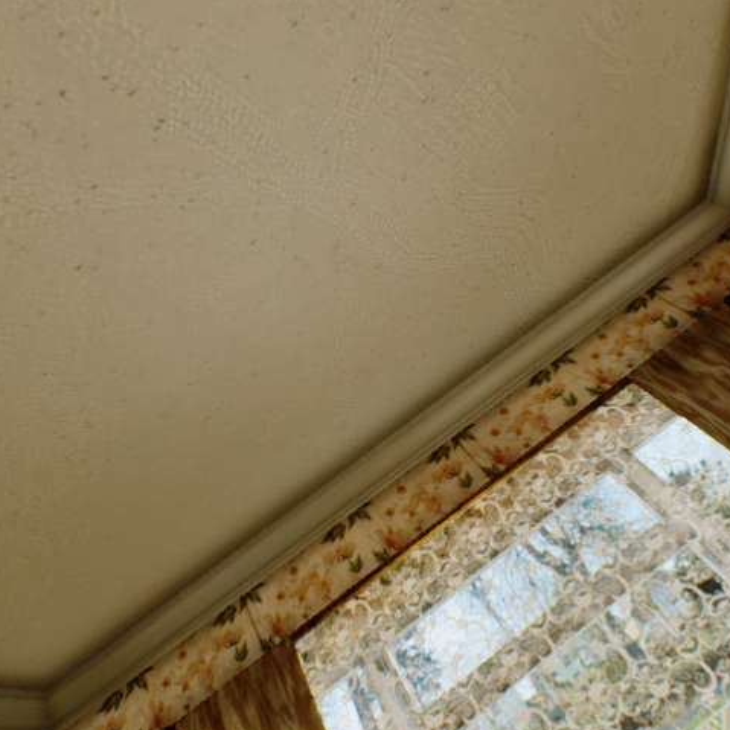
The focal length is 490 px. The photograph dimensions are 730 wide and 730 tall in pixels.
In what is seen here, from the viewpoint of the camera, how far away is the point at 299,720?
2273 mm

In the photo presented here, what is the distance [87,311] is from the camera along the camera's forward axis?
6.17ft

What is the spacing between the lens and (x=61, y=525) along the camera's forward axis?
234 centimetres

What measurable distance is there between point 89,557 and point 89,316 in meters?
1.37

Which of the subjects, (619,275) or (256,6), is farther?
(619,275)

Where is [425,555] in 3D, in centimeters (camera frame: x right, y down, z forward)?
(35, 108, 264)

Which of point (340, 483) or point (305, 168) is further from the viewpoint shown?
point (340, 483)

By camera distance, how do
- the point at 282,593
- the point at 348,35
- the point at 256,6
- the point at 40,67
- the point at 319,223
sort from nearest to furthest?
the point at 40,67 < the point at 256,6 < the point at 348,35 < the point at 319,223 < the point at 282,593

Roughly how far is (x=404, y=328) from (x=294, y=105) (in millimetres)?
1181

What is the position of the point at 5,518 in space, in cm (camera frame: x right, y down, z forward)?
(-154, 68, 219)

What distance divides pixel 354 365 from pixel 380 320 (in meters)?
0.28

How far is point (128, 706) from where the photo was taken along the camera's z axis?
2.80 metres

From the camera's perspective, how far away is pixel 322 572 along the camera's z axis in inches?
111

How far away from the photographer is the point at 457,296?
2.70 metres

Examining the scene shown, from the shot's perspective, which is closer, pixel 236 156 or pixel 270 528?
pixel 236 156

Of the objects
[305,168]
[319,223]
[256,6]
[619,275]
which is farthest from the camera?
[619,275]

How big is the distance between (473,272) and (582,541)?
6926 centimetres

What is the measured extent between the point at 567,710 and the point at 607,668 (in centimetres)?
723

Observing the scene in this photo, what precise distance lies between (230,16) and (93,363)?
1.28 metres

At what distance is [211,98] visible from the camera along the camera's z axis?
170cm

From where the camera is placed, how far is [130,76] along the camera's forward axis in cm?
158

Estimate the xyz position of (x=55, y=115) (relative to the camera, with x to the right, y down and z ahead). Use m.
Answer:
(-0.87, -0.70, 1.55)

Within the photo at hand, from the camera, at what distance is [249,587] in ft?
9.60
